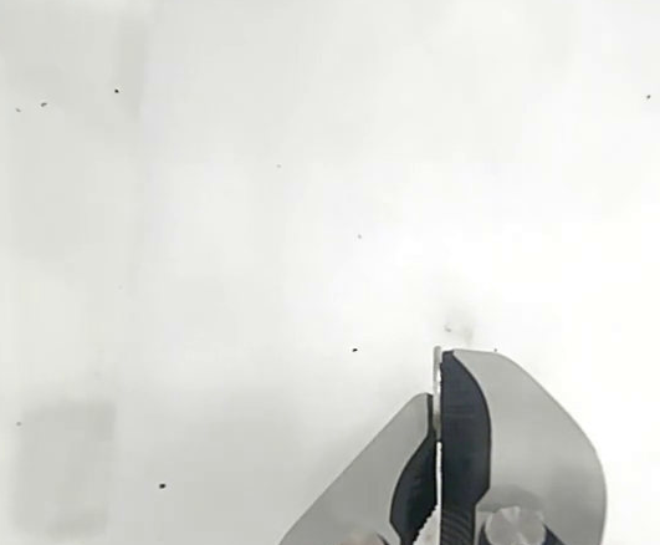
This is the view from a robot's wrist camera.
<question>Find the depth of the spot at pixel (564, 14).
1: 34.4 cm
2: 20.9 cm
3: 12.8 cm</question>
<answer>2: 20.9 cm</answer>
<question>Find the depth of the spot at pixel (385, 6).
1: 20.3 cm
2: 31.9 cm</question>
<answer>1: 20.3 cm</answer>
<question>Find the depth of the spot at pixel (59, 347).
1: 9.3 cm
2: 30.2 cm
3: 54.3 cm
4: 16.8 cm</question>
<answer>4: 16.8 cm</answer>
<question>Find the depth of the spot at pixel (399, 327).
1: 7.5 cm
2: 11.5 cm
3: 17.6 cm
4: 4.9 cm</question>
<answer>3: 17.6 cm</answer>
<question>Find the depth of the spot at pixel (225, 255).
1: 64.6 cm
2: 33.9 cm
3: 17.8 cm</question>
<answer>3: 17.8 cm</answer>
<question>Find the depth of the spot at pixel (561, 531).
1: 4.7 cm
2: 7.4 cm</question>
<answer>2: 7.4 cm</answer>
